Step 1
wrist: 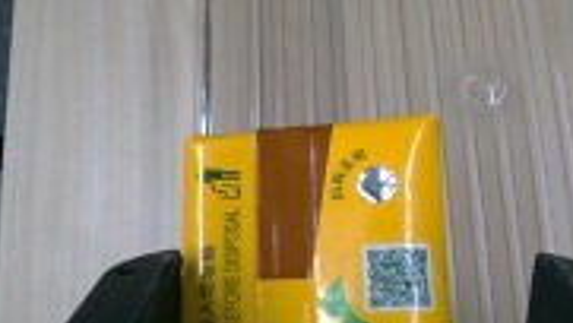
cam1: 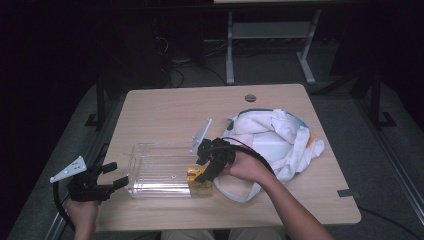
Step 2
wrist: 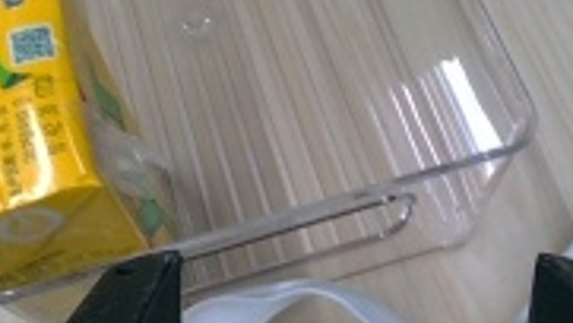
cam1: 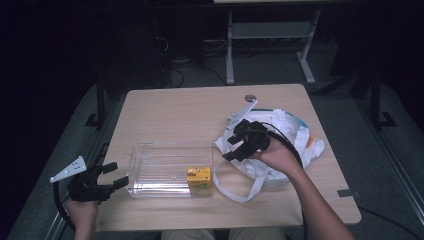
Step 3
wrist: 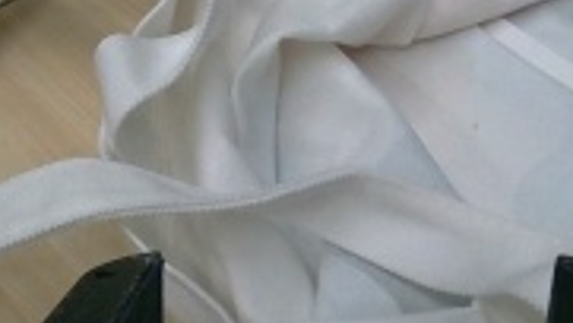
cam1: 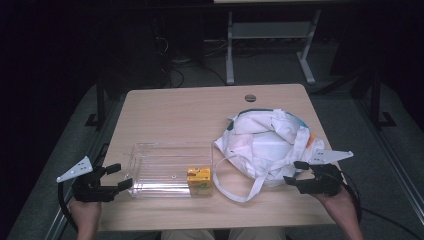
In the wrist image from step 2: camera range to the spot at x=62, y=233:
153 millimetres
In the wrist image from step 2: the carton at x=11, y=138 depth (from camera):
146 millimetres
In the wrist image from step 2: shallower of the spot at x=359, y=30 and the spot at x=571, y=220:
the spot at x=571, y=220
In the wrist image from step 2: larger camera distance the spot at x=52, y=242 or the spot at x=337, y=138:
the spot at x=337, y=138
